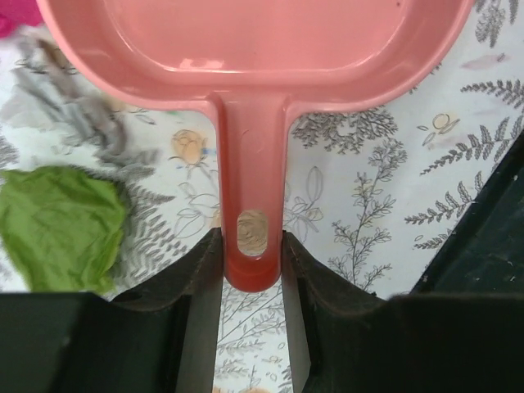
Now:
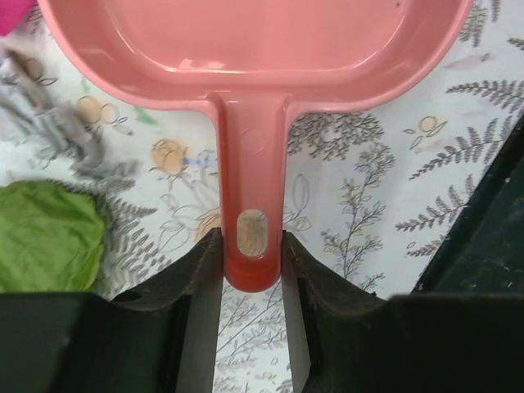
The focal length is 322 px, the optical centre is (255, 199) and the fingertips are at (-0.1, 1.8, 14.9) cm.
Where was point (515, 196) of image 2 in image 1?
[522, 194]
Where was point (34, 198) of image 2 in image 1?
[59, 183]
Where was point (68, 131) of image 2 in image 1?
[94, 119]
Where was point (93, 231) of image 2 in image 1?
[114, 216]
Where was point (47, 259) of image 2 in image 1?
[69, 242]
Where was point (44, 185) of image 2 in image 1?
[67, 171]
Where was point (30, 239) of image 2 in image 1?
[54, 222]
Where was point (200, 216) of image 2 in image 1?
[216, 204]
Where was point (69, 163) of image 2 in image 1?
[92, 150]
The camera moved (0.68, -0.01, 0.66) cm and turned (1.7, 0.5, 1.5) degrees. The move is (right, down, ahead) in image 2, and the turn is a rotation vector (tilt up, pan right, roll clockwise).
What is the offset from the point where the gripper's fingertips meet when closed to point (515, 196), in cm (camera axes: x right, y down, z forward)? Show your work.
In image 1: (522, 194)
Lens distortion: small
With the camera's turn undone = (522, 194) rotated by (-1.7, -0.5, -1.5) degrees = (517, 197)
Shift in x = 517 - 515 = 2 px, too small to triangulate
Depth ≈ 16.4 cm
Right of the camera ≈ 13.4 cm
Down from the camera ≈ -0.1 cm
Offset = (right, down, depth) - fingertips = (13.4, -0.1, 16.4) - (-0.1, 1.8, 14.9) = (13.5, -1.9, 1.5) cm
If I closed now, would that point be between the fingertips? no
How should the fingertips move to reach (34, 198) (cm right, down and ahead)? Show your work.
In image 1: (59, 183)
Lens distortion: small
With the camera's turn undone = (59, 183) rotated by (-1.7, -0.5, -1.5) degrees = (55, 198)
Shift in x = 55 - 34 = 21 px
Pixels from centre = 55 - 255 = -200 px
Depth = (focal length × move right - pixels from centre × move ahead) / shift = (322 × 0.68 - (-200) × 0.66) / 21 = (218.96 - (-132)) / 21 = 350.96 / 21 = 16.7 cm
Right of the camera = (x - centre x) × depth / focal length = (34 - 255) × 16.7 / 322 = -11.5 cm
Down from the camera = (y - centre y) × depth / focal length = (198 - 199) × 16.7 / 322 = -0.1 cm
Offset = (right, down, depth) - fingertips = (-11.5, -0.1, 16.7) - (-0.1, 1.8, 14.9) = (-11.4, -1.9, 1.8) cm
If I closed now, would that point be between the fingertips? no
